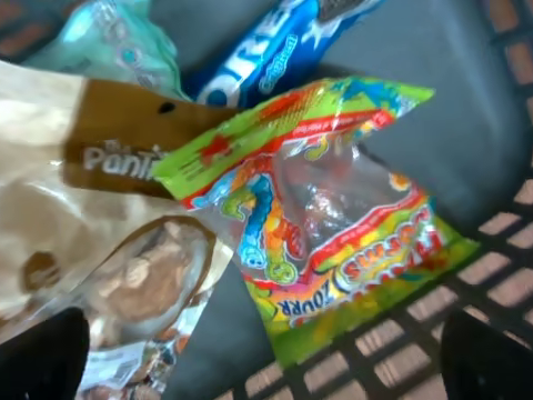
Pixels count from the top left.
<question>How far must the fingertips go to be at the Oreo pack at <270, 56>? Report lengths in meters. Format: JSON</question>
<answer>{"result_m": 0.137}</answer>
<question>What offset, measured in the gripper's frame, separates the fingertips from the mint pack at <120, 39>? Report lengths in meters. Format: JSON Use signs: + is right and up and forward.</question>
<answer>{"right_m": -0.064, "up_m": 0.066, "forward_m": 0.111}</answer>
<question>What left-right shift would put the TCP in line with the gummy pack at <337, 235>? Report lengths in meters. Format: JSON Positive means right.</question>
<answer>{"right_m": 0.043}</answer>
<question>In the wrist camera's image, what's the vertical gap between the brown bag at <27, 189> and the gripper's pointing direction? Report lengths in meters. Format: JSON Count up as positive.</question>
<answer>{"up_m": 0.012}</answer>
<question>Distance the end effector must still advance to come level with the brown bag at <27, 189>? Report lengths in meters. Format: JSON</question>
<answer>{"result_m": 0.062}</answer>
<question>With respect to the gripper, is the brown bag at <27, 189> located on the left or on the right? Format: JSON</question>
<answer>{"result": "left"}</answer>
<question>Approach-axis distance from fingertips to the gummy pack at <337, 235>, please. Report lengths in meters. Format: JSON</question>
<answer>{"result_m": 0.101}</answer>
